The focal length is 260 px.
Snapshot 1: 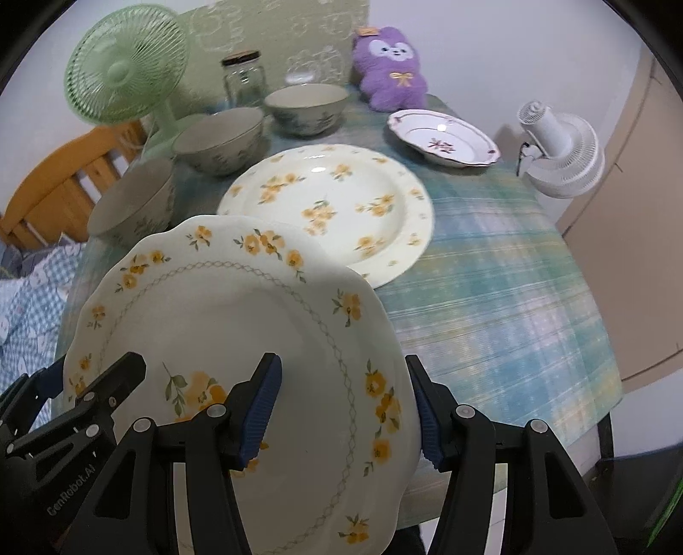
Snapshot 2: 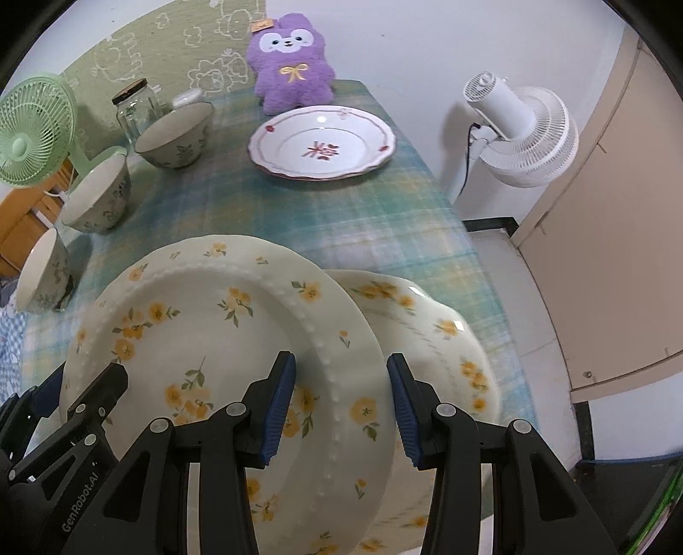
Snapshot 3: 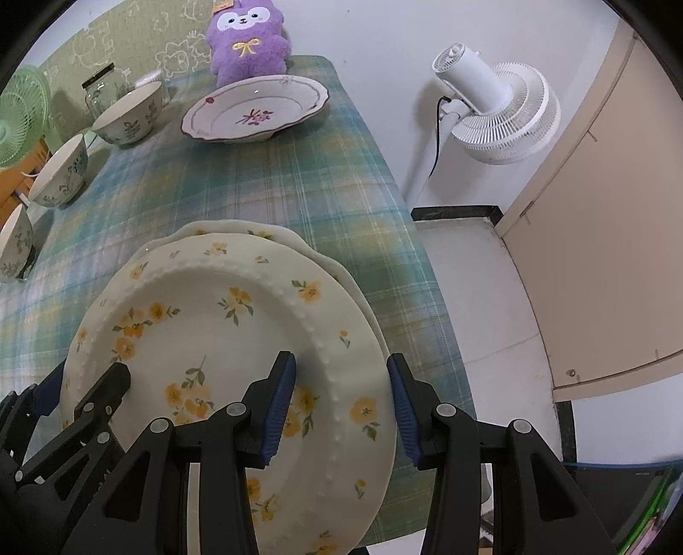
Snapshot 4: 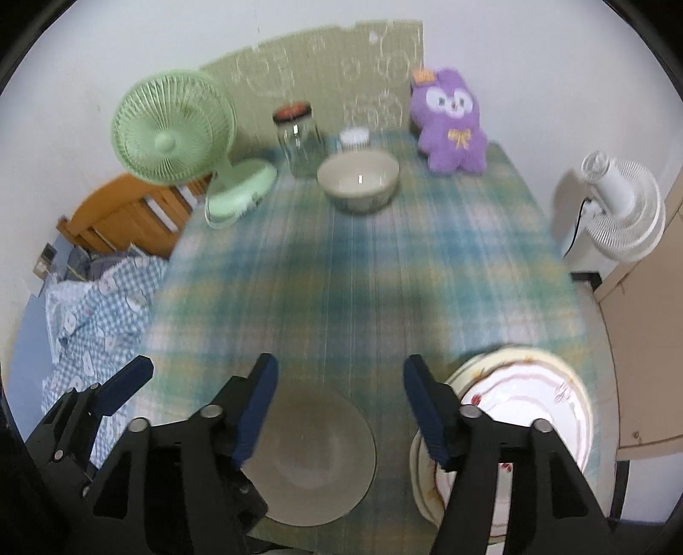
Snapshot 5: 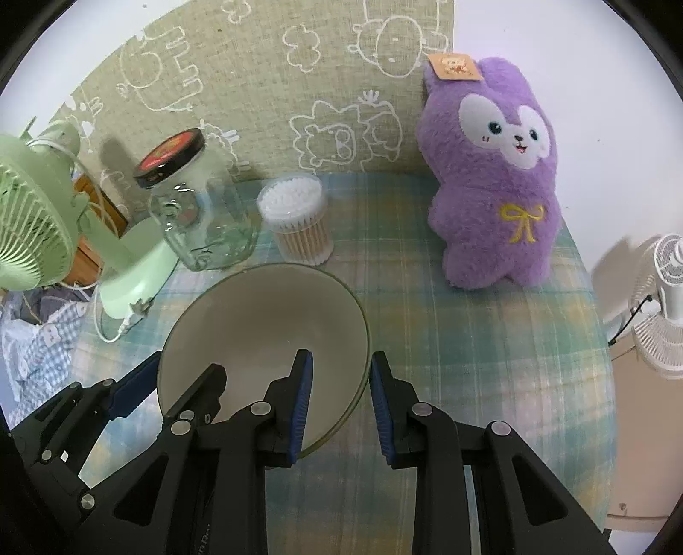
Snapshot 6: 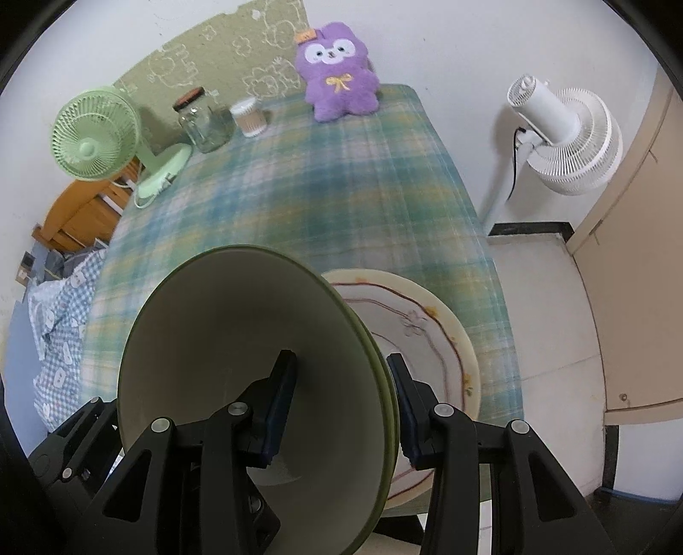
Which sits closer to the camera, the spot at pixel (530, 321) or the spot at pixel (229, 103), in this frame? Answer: spot at pixel (229, 103)
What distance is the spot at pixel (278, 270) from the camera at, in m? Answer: 0.090
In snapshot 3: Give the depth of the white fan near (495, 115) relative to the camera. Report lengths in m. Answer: 0.370
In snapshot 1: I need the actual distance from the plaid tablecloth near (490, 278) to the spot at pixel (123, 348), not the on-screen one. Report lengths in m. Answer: 0.314
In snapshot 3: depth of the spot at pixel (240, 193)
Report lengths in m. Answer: 0.214
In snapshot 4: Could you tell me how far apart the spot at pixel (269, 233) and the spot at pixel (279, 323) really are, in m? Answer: 0.170
